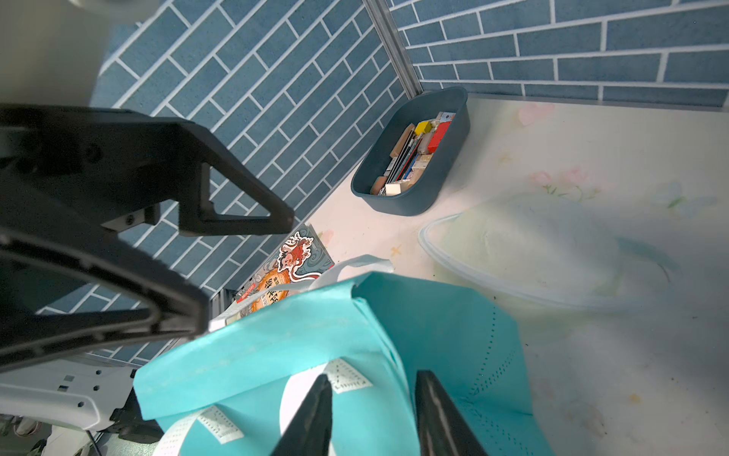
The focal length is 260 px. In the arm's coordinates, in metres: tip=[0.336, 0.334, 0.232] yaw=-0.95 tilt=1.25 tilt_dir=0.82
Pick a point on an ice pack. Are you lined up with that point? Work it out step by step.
Ice pack: at (544, 253)
Going straight down, the gripper lands at: (493, 444)
Offset right in the picture ≈ 0.108 m
Offset up in the picture ≈ 0.164 m
Picture right, in the arm's axes = (cos(yaw), sin(yaw)) = (cos(-0.95), sin(-0.95)) = (0.582, -0.813)
Picture up, in the arm's axes = (-sin(yaw), cos(yaw)) = (0.813, 0.582)
Move = offset right × picture right + offset up × picture up = 0.108 × (0.582, -0.813) + 0.164 × (0.813, 0.582) = (0.196, 0.008) m
Goal = tip + move = (0.336, 0.334) + (0.196, 0.008) = (0.532, 0.342) m
Length of the move = √(0.196² + 0.008²) = 0.196 m
Lined up (within 0.02 m)? 0.196 ≥ 0.02, so no
